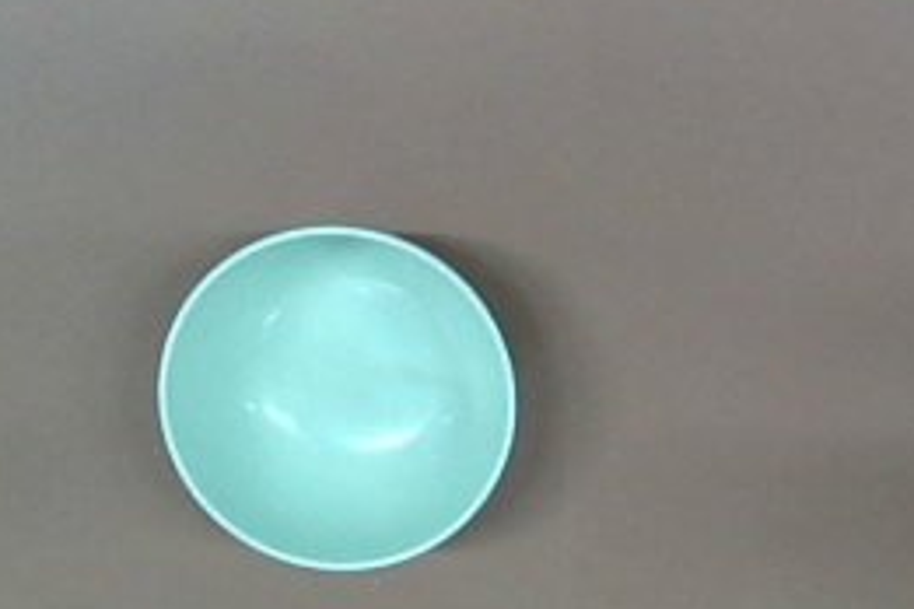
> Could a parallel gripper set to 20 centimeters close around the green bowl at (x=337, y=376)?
yes
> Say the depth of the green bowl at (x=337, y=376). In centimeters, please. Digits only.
56.1
